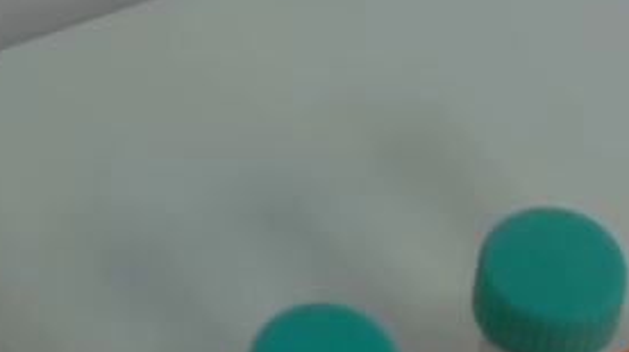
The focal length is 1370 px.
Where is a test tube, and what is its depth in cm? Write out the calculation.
Pixel: (552, 266)
Edges: (474, 280), (607, 339)
Span in the image = √((607 − 474)² + (339 − 280)²) = 145 px
Physical span ≈ 2.0 cm
Distance = focal length × physical span / span in the image = 1370 × 2.0 / 145 = 18.9 cm
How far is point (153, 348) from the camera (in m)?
0.319
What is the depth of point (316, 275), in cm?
33.4
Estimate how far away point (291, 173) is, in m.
0.359
